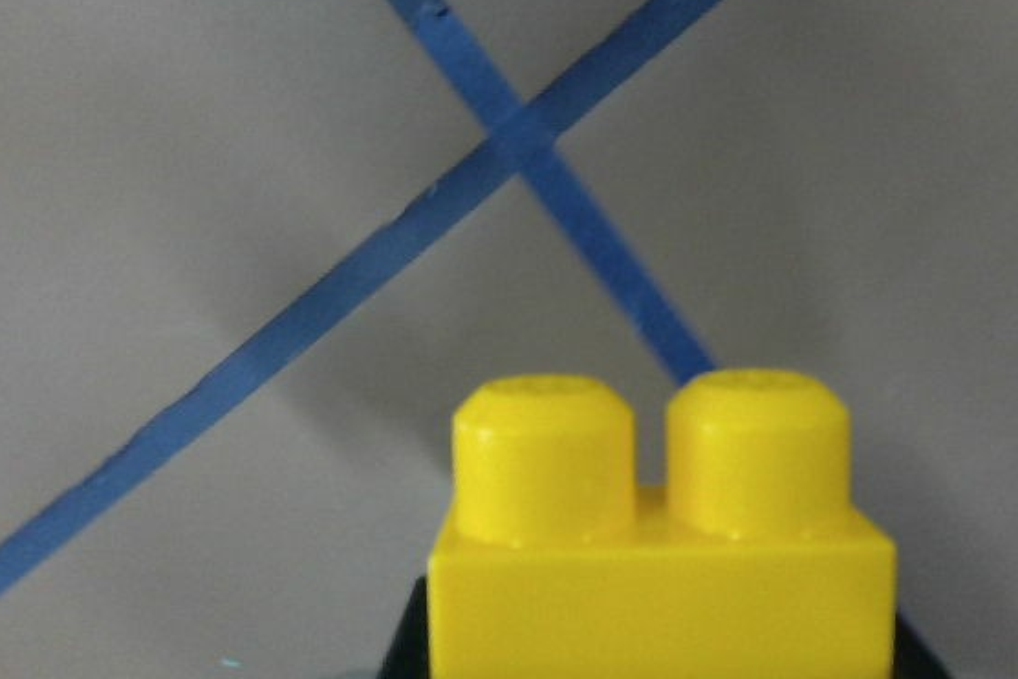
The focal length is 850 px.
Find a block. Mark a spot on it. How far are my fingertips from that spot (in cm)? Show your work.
Where the fingertips would meet: pixel (651, 606), depth ≈ 16.0 cm
Block: pixel (663, 575), depth ≈ 11.7 cm
Ahead = object depth − fingertip depth = 11.7 − 16.0 = -4.3 cm
Right of the fingertips ≈ -0.2 cm
Down from the fingertips ≈ -2.0 cm
Distance = √(ahead² + right² + down²) = √((-4.3)² + (-0.2)² + (-2.0)²) = 4.7 cm
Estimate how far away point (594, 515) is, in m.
0.12
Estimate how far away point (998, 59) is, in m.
0.19
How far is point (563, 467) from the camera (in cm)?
12.0
